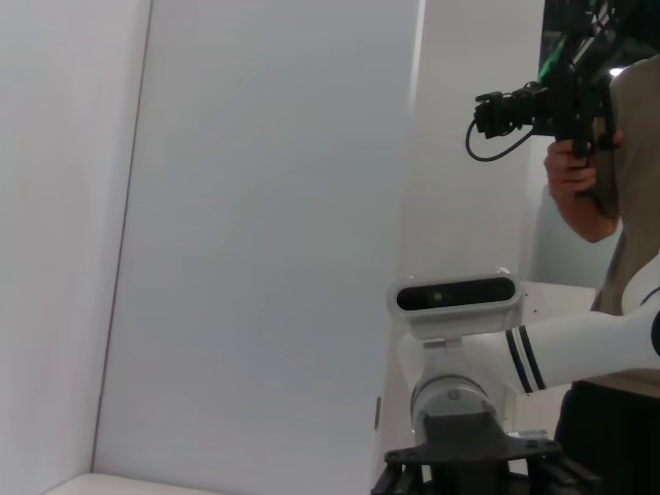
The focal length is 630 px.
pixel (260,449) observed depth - 84.9 cm
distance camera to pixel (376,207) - 83.9 cm
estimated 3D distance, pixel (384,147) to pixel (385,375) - 30.3 cm
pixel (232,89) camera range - 86.6 cm
